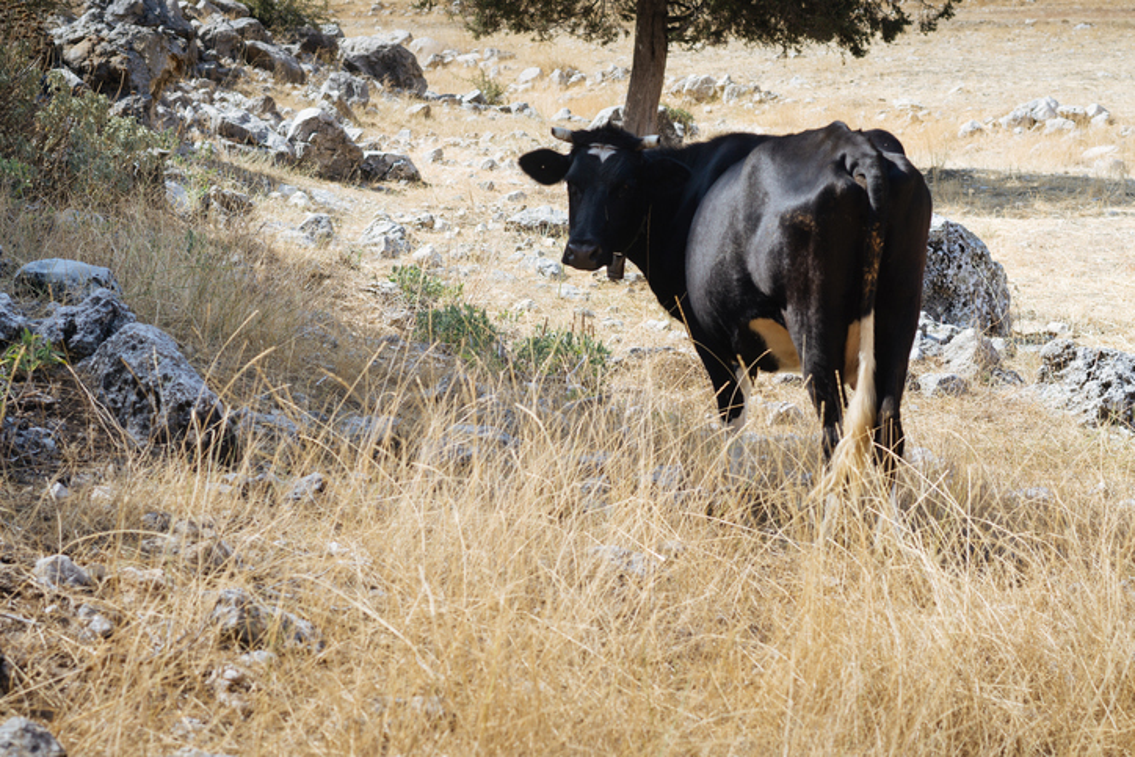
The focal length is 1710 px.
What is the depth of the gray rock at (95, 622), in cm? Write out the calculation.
Opposite edges: (78, 620), (111, 620)
Actual span ≈ 8.4 cm
Apparent span = 111 − 78 = 33 px
Distance = focal length × actual span / apparent span = 1710 × 8.4 / 33 = 435.3 cm
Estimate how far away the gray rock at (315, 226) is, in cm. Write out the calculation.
Opposite edges: (297, 228), (333, 228)
Actual span ≈ 31.9 cm
Apparent span = 333 − 297 = 36 px
Distance = focal length × actual span / apparent span = 1710 × 31.9 / 36 = 1515.2 cm
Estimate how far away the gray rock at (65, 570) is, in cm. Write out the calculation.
Opposite edges: (32, 572), (87, 571)
Actual span ≈ 14.6 cm
Apparent span = √((87 − 32)² + (572 − 571)²) = 55 px
Distance = focal length × actual span / apparent span = 1710 × 14.6 / 55 = 453.9 cm
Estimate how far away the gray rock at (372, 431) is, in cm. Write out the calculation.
Opposite edges: (339, 430), (398, 431)
Actual span ≈ 25.3 cm
Apparent span = √((398 − 339)² + (431 − 430)²) = 59 px
Distance = focal length × actual span / apparent span = 1710 × 25.3 / 59 = 733.3 cm
